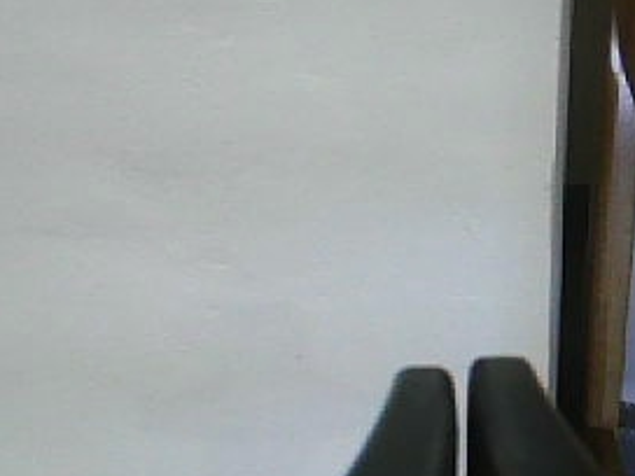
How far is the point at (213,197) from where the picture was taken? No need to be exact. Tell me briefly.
Estimated at 0.88m.
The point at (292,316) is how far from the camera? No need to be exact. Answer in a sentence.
The camera is 0.93m from the point at (292,316).
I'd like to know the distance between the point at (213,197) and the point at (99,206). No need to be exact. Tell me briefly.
Just about 0.08m.
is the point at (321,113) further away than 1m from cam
No.
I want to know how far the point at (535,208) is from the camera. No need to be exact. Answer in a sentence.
It's 0.86m away.
